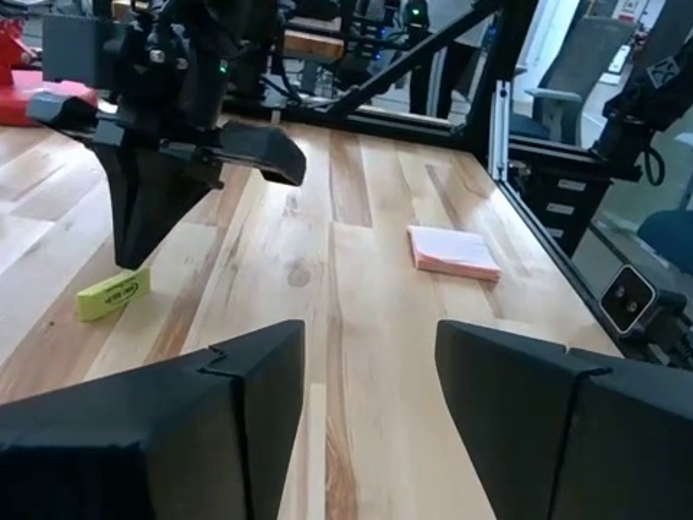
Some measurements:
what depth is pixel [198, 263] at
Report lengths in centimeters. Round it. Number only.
36
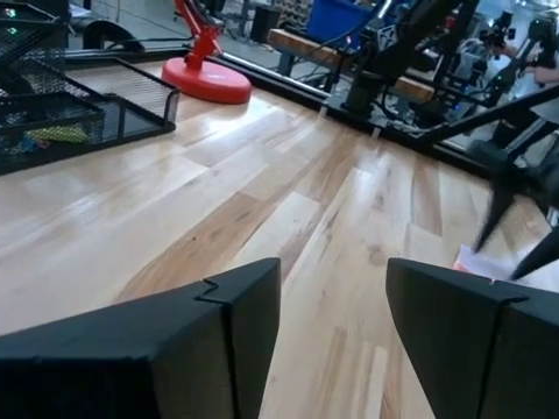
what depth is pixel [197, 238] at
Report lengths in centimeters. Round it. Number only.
31
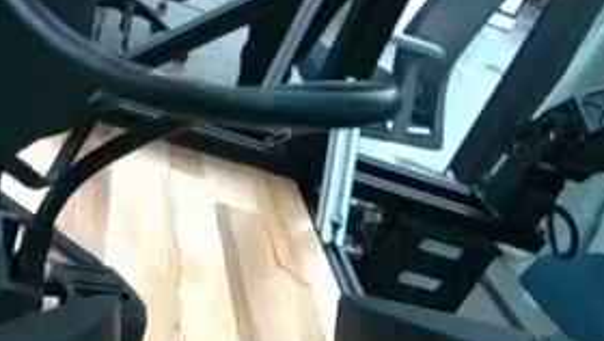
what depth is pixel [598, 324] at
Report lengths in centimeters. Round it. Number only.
153
